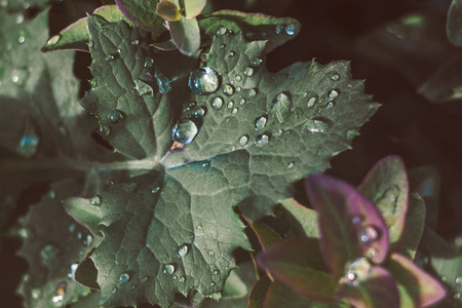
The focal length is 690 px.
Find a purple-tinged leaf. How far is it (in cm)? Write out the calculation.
Pixel: (346, 223)
Opposite edges: (317, 175), (374, 262)
Apparent size = sqrt((374 - 317)**2 + (262 - 175)**2) = 104 px
Actual size ~ 1.5 cm
Distance from the camera = focal length * actual size / apparent size = 690 * 1.5 / 104 = 10.0 cm
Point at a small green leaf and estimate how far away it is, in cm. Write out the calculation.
Pixel: (388, 194)
Opposite edges: (383, 159), (396, 246)
Apparent size = sqrt((396 - 383)**2 + (246 - 159)**2) = 88 px
Actual size ~ 1.3 cm
Distance from the camera = focal length * actual size / apparent size = 690 * 1.3 / 88 = 10.2 cm
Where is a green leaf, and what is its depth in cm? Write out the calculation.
Pixel: (127, 91)
Opposite edges: (102, 17), (154, 163)
Apparent size = sqrt((154 - 102)**2 + (163 - 17)**2) = 155 px
Actual size ~ 2.6 cm
Distance from the camera = focal length * actual size / apparent size = 690 * 2.6 / 155 = 11.6 cm
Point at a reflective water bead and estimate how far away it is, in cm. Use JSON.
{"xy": [203, 81], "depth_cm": 11.7}
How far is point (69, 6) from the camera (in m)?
0.140
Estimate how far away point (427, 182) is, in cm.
13.2
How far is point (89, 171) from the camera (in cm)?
14.2
